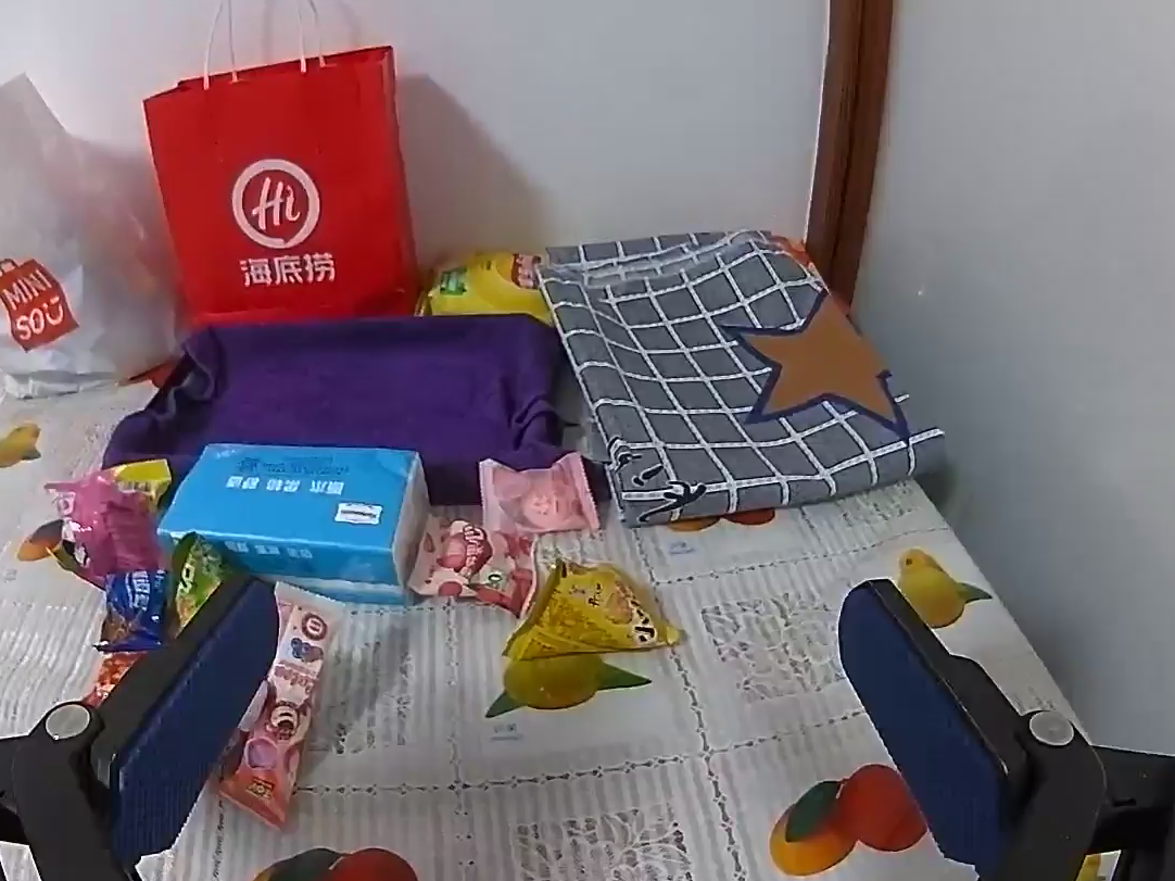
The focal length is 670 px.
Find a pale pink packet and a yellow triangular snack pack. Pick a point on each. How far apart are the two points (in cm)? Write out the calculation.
Pale pink packet: pixel (523, 501), depth ~ 41.9 cm
Yellow triangular snack pack: pixel (584, 608), depth ~ 32.8 cm
Offset across the image ~ 5.4 cm
Depth offset = 41.9 - 32.8 = 9.1 cm
Total distance = sqrt(offset across the image**2 + depth offset**2) = sqrt(5.4**2 + 9.1**2) = 10.6 cm
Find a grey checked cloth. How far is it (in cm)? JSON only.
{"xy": [644, 314], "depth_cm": 60.2}
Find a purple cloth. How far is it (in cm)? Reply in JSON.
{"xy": [457, 392], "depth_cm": 54.6}
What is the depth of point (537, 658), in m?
0.342
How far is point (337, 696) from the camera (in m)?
0.315
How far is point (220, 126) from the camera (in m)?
0.487
